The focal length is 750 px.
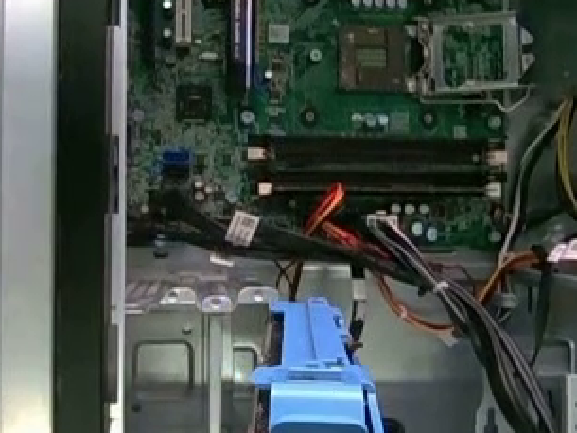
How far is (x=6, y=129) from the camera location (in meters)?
0.457

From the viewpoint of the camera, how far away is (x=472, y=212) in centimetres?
47.8

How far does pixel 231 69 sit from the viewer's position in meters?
0.390

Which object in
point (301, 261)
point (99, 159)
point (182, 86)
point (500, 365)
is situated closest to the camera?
point (99, 159)

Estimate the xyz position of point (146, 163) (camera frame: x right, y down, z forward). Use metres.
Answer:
(-0.086, -0.032, 0.450)

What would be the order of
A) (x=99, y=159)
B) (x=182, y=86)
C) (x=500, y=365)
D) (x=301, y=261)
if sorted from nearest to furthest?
(x=99, y=159), (x=500, y=365), (x=301, y=261), (x=182, y=86)

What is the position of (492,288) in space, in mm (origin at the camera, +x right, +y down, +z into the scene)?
(123, 43, 457)

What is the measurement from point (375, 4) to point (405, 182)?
0.113 meters

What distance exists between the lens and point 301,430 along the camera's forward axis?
0.428 feet

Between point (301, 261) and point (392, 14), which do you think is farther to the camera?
point (392, 14)

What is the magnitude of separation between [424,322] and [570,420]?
0.476 ft

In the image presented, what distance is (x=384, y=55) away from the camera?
1.538 ft

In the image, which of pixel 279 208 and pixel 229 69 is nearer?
pixel 229 69

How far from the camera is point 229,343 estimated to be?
46.2cm

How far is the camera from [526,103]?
49.2cm

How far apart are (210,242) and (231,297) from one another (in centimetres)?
8.2

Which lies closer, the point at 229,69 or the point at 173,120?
the point at 229,69

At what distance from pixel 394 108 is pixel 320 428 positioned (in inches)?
14.22

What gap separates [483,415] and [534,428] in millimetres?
70

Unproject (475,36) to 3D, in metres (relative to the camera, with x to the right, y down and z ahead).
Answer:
(0.119, -0.114, 0.476)

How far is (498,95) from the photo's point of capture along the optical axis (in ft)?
1.550

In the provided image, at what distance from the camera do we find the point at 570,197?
457mm

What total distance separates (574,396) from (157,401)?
0.248 meters
